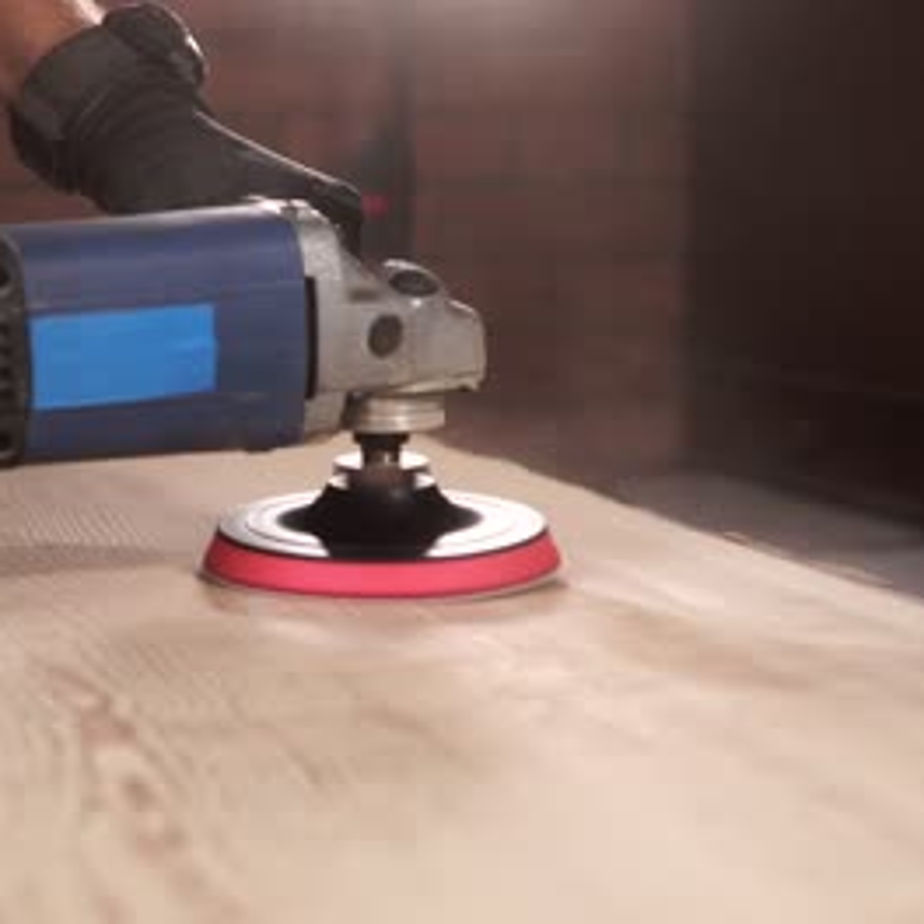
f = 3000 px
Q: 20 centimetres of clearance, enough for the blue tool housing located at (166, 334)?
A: yes
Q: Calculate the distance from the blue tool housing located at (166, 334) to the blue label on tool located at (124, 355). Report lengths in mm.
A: 18 millimetres
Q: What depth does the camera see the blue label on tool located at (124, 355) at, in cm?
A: 109.3 centimetres
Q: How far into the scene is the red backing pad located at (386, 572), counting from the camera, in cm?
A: 112.5 centimetres
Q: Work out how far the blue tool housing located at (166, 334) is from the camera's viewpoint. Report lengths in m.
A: 1.098 metres
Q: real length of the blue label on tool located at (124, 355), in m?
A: 0.066 metres
